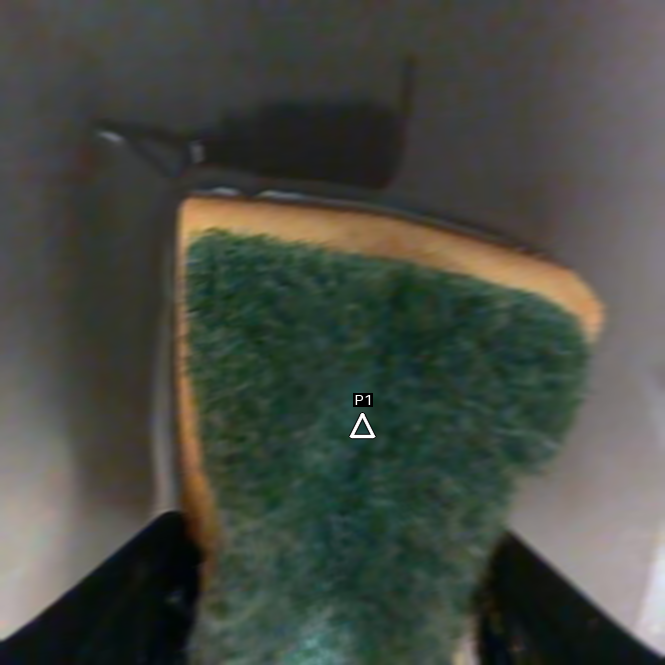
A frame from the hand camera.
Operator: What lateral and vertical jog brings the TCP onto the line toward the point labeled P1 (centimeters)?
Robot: right: 0.5; up: 2.7
